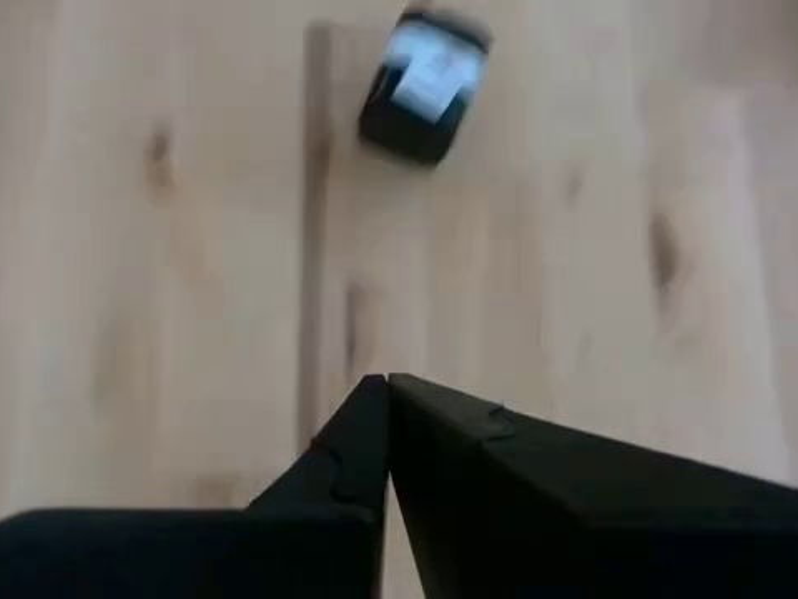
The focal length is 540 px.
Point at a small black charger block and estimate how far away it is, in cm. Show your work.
Position in the image: (426, 82)
Edges: (381, 66), (470, 102)
Apparent size = sqrt((470 - 381)^2 + (102 - 66)^2) = 96 px
Real size: about 3.1 cm
Depth = focal length * real size / apparent size = 540 * 3.1 / 96 = 17.4 cm
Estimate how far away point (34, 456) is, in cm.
16.7
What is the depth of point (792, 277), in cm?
20.9
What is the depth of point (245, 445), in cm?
17.5
